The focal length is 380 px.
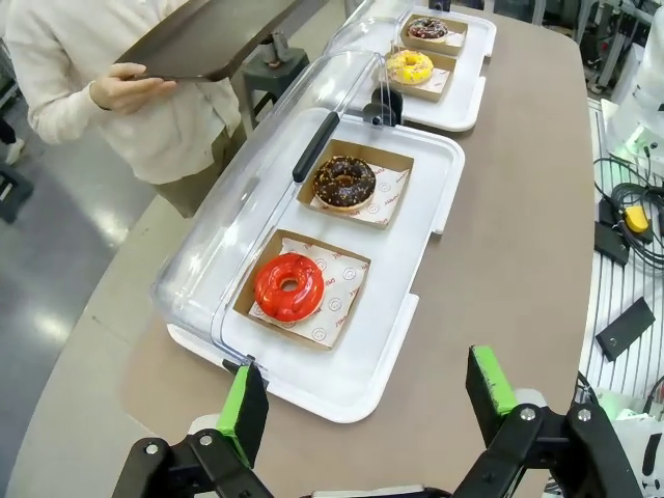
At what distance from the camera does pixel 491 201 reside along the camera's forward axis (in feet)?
1.78

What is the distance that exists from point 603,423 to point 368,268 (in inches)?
16.88

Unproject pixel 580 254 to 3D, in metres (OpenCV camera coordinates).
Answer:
(0.379, 0.001, 0.485)

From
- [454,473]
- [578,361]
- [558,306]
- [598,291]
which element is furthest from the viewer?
[598,291]

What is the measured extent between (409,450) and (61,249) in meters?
2.08

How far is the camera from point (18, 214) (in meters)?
1.92

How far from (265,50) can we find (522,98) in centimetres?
127.6

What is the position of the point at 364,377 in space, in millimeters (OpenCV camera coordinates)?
(41, 149, 437)

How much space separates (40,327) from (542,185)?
7.026 feet

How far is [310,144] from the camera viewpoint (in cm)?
36.0

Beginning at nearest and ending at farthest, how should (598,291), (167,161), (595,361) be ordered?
1. (595,361)
2. (598,291)
3. (167,161)

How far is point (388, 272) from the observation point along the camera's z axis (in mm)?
499

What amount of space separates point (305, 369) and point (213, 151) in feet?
1.95

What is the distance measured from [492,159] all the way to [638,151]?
533mm

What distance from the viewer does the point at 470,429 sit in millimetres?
402

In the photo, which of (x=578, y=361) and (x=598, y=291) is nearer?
(x=578, y=361)

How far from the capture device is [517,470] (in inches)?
2.60

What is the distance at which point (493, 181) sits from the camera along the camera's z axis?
22.07 inches

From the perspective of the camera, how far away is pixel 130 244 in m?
1.64

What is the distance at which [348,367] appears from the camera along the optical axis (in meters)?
0.45

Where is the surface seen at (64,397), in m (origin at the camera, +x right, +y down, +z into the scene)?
(-1.203, 0.650, 1.310)

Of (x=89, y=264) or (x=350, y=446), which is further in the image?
(x=89, y=264)

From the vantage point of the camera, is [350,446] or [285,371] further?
[285,371]
